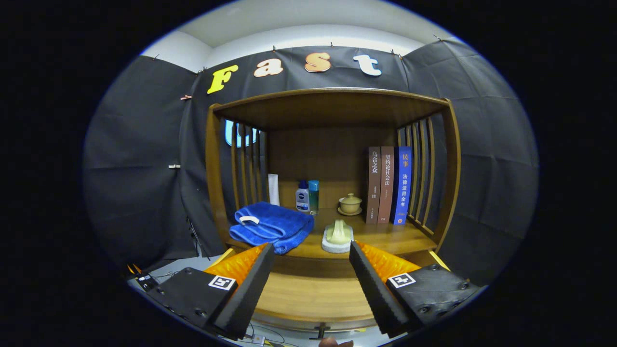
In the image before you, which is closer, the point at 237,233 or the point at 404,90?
the point at 237,233

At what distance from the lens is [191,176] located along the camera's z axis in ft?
3.144

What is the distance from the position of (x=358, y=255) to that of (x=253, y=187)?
461 millimetres

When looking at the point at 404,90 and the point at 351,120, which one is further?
the point at 404,90

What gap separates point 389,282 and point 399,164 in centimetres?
41.0

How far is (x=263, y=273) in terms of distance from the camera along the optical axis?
9.8 centimetres

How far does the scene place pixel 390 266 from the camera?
3.32 inches

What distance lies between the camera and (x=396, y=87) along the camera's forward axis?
88.2 centimetres

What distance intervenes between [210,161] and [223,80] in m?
1.198

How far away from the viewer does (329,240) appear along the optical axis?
1.067ft

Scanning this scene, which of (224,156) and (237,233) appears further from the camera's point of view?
(224,156)

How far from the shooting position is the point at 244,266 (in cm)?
9.0

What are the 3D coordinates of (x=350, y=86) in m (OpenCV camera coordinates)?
(0.262, -0.752, 0.897)

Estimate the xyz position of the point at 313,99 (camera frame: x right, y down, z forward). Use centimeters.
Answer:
(0.2, -18.9, 28.4)

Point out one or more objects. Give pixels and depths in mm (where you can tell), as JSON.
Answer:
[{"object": "pale scrub brush", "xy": [338, 236], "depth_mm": 319}, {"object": "folded blue towel", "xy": [271, 225], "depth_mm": 348}, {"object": "saucer", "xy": [350, 213], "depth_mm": 528}, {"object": "wooden drawer", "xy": [313, 296]}, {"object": "white tube", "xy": [274, 189], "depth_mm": 572}, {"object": "cable", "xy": [270, 343]}]

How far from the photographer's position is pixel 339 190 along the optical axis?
612mm

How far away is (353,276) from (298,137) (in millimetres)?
572

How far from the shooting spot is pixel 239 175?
0.461 metres
